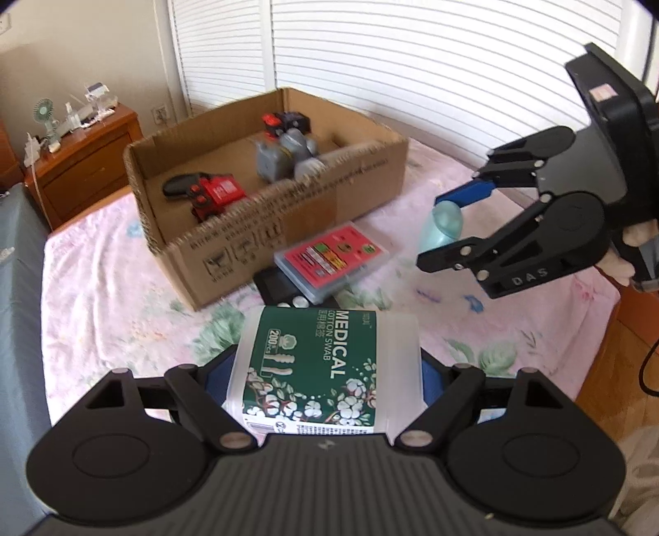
The estimated depth of the medical cotton swab tub at (325, 363) from the camera is 119 mm.
Relative to the camera, the point at (354, 438) sits at a depth of 60 mm.
Between the point at (269, 386) and the point at (517, 288), the more distant from the lens is the point at (517, 288).
Looking through the camera, the point at (190, 298) is about 223 mm away.
Relative to the camera, the point at (170, 290) sits at a depth of 258 mm.
The actual distance between the medical cotton swab tub at (325, 363) and the point at (170, 290) is close to 201 mm.
The depth at the point at (262, 407) is 110 mm.
Measured in 3D, the distance from the point at (183, 54) to the point at (517, 288) is 1485 mm.
